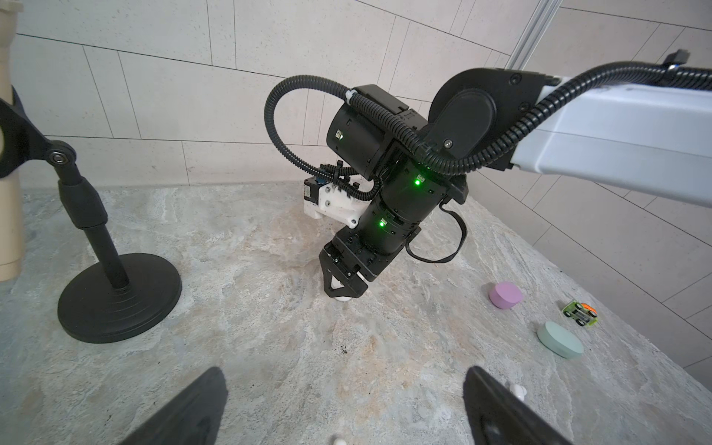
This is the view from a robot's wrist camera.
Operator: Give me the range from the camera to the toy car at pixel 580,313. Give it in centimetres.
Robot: It's 44.9 centimetres away.
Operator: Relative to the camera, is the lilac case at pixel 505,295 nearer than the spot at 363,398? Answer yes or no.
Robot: No
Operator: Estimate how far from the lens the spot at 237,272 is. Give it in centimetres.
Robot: About 34.8 centimetres from the camera.
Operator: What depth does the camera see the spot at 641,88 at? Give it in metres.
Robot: Its depth is about 0.149 metres.
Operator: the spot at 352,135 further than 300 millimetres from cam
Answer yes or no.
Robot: No
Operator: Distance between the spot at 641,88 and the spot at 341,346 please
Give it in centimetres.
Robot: Close to 32.4 centimetres.
